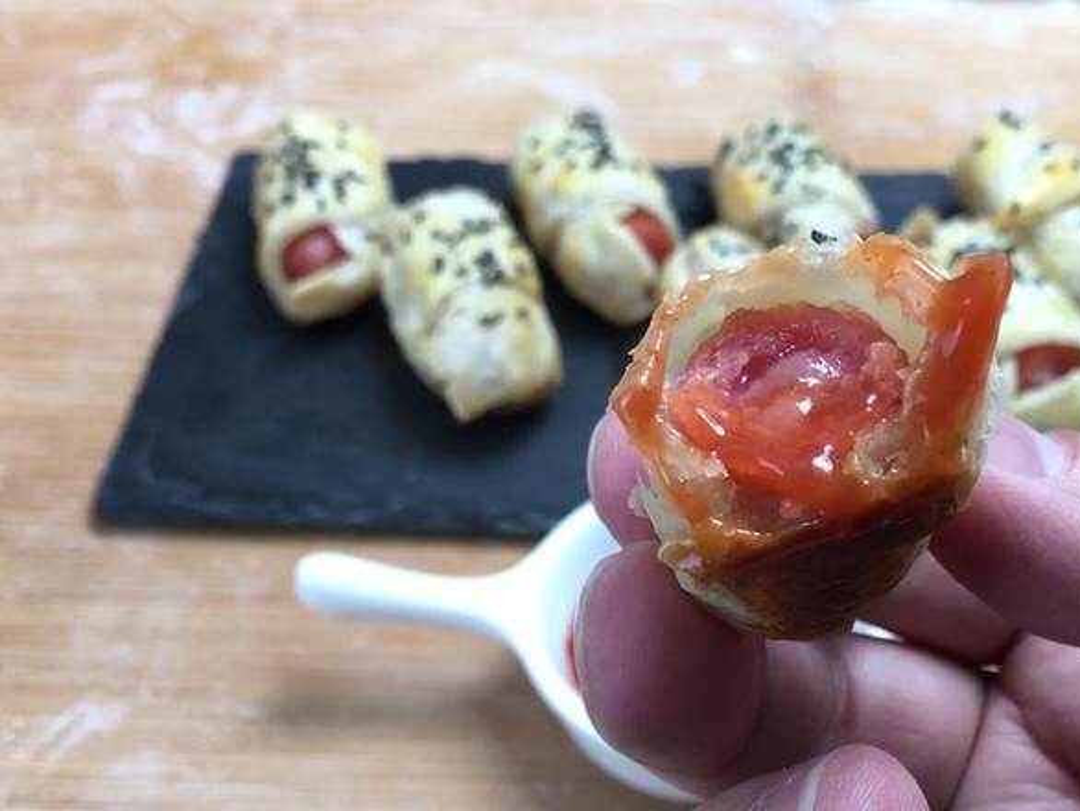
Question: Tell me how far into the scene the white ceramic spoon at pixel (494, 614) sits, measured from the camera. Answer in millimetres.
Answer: about 410 millimetres

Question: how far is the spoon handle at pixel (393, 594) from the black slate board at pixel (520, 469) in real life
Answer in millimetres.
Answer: about 73 millimetres

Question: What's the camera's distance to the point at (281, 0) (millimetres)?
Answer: about 641 millimetres

